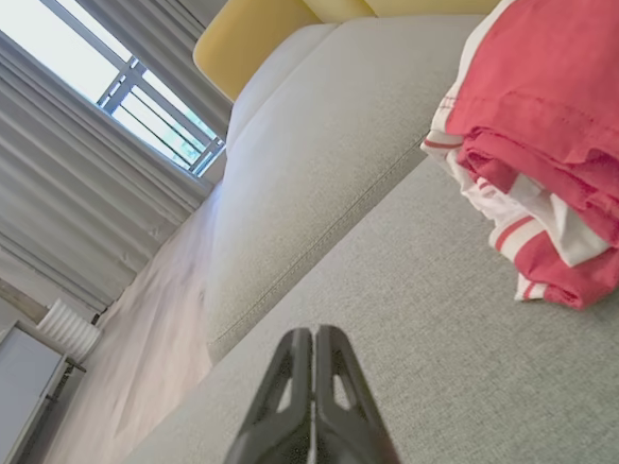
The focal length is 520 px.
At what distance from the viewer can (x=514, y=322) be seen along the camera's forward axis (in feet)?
0.69

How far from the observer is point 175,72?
3545mm

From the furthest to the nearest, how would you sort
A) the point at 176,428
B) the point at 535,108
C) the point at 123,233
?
the point at 123,233 → the point at 176,428 → the point at 535,108

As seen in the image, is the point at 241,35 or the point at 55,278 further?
the point at 55,278

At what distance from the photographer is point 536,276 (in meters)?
0.20

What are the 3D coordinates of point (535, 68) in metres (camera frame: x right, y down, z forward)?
(0.089, -0.064, 0.216)

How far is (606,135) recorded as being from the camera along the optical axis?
175 millimetres

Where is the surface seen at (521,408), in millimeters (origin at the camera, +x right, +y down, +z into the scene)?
(75, 62, 179)

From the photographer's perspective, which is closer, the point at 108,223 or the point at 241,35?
the point at 241,35

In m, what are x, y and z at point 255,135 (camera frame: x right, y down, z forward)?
(-0.127, -0.222, 1.264)

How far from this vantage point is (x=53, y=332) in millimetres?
3165

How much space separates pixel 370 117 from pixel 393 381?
45.9cm

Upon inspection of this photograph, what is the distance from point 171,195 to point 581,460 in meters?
3.82

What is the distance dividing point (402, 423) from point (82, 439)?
227.5 cm

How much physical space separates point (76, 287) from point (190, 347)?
2.52m

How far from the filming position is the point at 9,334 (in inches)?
109.51

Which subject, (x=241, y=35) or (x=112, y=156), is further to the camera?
(x=112, y=156)

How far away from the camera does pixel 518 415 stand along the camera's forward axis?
178mm

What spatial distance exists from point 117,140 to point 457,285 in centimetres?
373.3

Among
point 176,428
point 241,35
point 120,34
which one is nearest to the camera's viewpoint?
point 176,428

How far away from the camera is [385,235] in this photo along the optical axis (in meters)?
0.36

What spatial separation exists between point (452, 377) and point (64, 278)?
164.22 inches

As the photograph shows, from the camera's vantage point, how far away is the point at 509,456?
16.9cm
